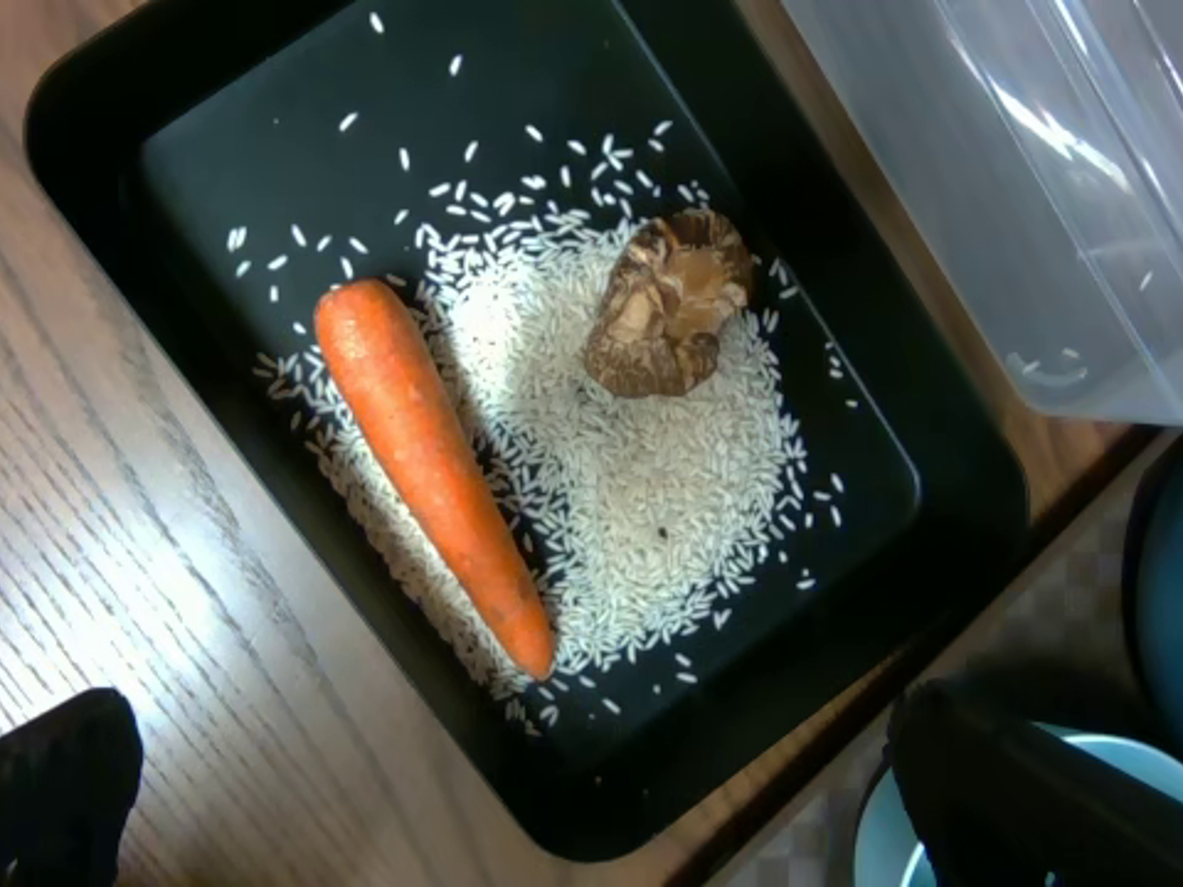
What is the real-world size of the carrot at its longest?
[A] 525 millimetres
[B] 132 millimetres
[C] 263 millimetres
B
